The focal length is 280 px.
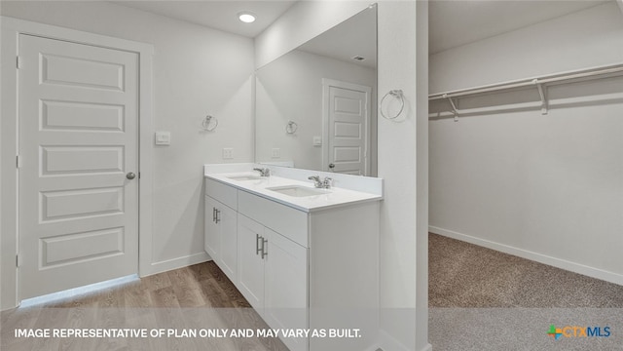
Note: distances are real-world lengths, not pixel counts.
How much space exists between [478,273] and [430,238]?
3.31ft

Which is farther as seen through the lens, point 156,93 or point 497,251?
point 497,251

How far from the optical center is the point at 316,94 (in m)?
2.19

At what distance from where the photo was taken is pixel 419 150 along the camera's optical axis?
1438 millimetres

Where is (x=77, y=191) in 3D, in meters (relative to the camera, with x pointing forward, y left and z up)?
(2.21, 1.85, -0.13)

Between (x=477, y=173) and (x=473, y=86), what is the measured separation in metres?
1.01

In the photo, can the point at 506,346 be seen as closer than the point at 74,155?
Yes

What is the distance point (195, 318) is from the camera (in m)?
1.88

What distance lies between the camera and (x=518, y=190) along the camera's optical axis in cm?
295

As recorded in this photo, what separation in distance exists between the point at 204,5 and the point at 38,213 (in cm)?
207

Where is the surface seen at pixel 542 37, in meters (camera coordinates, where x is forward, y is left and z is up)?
(2.70, -2.23, 1.33)

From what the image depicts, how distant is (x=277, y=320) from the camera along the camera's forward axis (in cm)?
157

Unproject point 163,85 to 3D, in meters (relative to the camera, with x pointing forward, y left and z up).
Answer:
(2.53, 1.34, 0.81)

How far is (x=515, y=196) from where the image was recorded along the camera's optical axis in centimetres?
298

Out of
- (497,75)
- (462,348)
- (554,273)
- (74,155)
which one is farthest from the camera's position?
(497,75)

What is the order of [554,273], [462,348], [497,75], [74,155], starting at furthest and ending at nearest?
[497,75]
[554,273]
[74,155]
[462,348]

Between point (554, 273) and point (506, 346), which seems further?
point (554, 273)

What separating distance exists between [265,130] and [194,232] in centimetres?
124

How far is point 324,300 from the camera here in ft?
4.49

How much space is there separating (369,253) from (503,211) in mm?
2346

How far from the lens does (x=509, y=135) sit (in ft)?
9.83

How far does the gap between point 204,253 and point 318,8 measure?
2454 millimetres

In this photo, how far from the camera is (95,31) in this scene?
2244 millimetres
